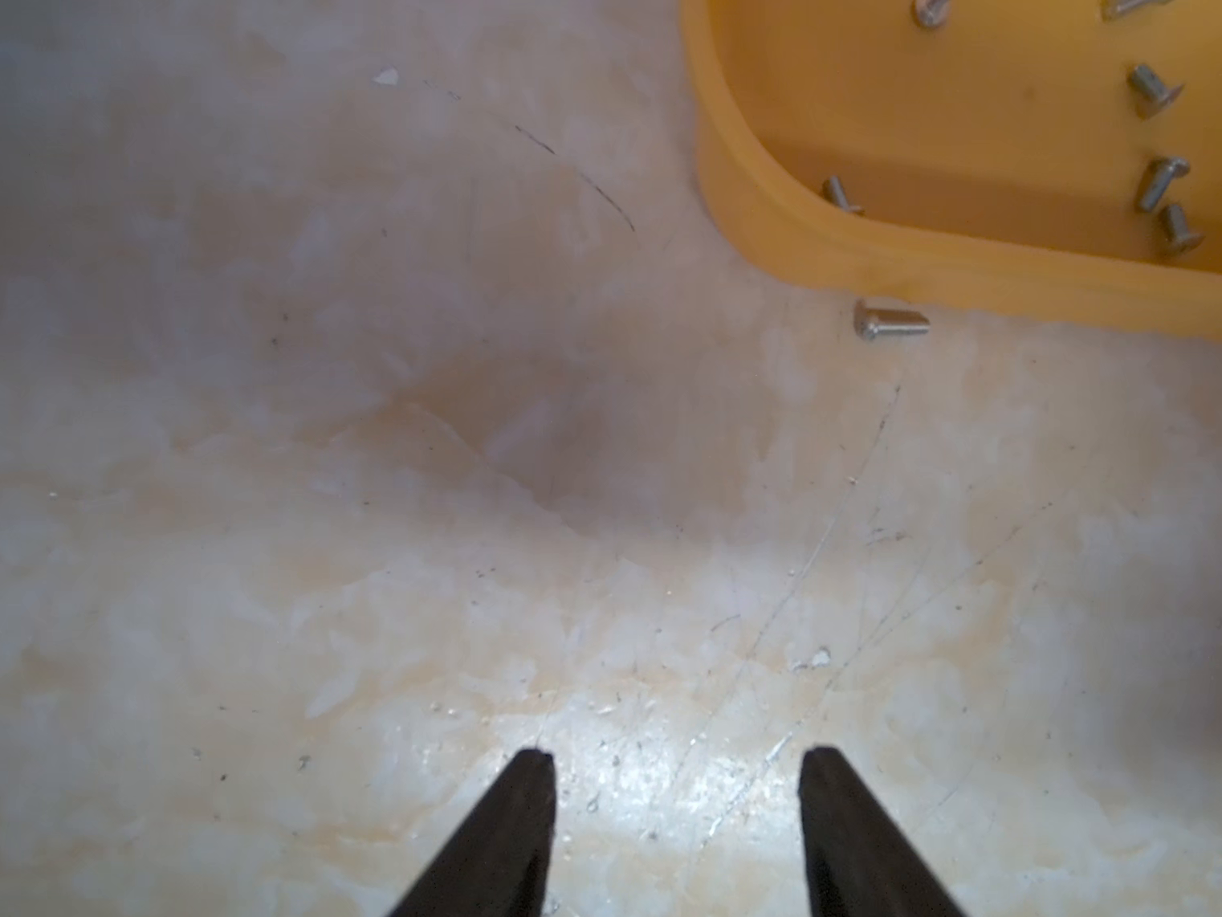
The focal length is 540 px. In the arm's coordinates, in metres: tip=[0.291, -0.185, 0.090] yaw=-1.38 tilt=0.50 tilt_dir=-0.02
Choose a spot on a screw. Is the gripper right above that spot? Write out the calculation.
Screw: pixel (1169, 169)
Going straight down, the gripper lands at: (640, 642)
Offset right in the image ≈ 0.177 m
Offset up in the image ≈ 0.149 m
Image right, in the arm's axes = (cos(yaw), sin(yaw)) = (cos(-1.38), sin(-1.38)) = (0.190, -0.982)
Image up, in the arm's axes = (-sin(yaw), cos(yaw)) = (0.982, 0.190)
Move = offset right × image right + offset up × image up = 0.177 × (0.190, -0.982) + 0.149 × (0.982, 0.190) = (0.180, -0.146) m
Target = tip + move = (0.291, -0.185) + (0.180, -0.146) = (0.471, -0.331) m
Length of the move = √(0.180² + (-0.146)²) = 0.232 m
Lined up (within 0.02 m)? 0.232 ≥ 0.02, so no
